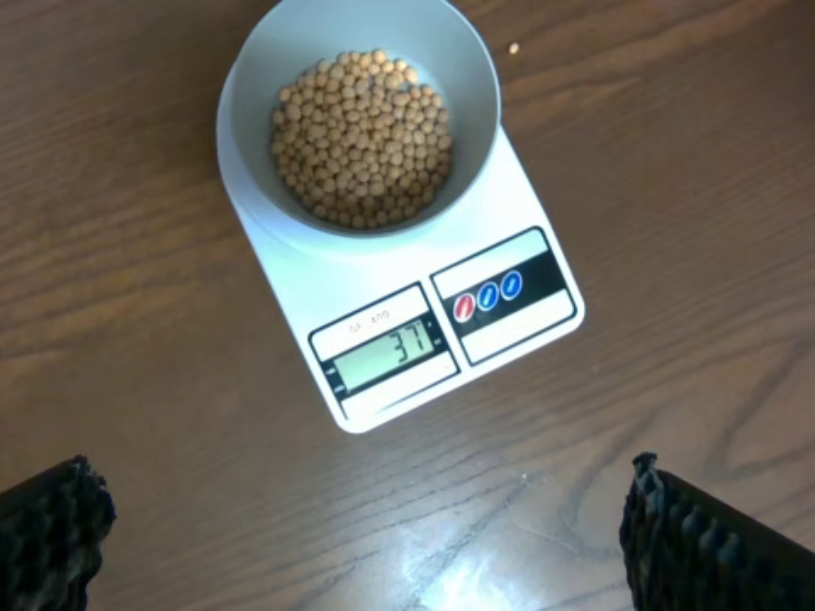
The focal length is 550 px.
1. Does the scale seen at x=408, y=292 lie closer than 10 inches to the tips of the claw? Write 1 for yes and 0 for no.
1
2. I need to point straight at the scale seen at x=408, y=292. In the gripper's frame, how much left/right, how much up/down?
0.8 inches to the right; 2.1 inches down
